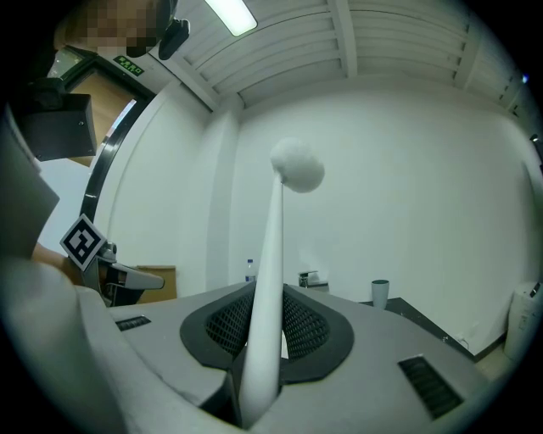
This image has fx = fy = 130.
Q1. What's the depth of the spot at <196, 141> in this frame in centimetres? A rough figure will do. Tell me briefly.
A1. Looks like 126 cm.

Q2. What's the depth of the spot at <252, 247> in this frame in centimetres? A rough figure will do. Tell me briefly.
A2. Looks like 91 cm.

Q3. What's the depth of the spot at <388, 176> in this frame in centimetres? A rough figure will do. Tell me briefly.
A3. Looks like 66 cm.

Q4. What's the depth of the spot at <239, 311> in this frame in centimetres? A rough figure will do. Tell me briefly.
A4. Looks like 8 cm.

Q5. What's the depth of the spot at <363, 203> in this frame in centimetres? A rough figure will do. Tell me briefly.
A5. Looks like 70 cm.

